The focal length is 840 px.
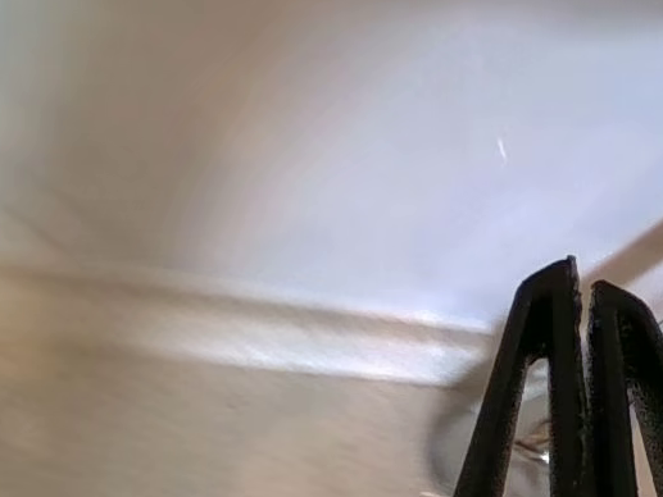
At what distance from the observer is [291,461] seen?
0.388 meters

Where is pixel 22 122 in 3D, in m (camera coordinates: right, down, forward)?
(-0.088, -0.036, 0.270)

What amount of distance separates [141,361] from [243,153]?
138 mm

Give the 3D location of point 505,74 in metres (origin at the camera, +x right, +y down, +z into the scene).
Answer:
(0.053, -0.053, 0.253)

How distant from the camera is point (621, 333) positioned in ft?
0.355

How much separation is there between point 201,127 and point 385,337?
0.503ft

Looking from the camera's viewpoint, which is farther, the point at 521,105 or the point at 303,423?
the point at 303,423

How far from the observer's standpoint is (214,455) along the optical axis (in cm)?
37.5

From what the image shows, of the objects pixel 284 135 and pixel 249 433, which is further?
pixel 249 433

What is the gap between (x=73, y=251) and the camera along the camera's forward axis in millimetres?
327

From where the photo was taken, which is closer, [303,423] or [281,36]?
[281,36]

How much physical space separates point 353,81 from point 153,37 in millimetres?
56

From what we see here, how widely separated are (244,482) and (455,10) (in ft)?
0.759

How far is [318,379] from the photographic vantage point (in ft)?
1.353

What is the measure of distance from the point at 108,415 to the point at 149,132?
0.145m

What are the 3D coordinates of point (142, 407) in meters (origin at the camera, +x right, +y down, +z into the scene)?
(-0.079, 0.069, 0.374)

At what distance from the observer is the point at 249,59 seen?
249 mm

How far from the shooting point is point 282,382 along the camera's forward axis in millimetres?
405

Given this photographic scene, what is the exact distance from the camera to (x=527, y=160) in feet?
0.949

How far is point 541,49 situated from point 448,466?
0.241 m

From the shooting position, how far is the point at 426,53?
247 mm
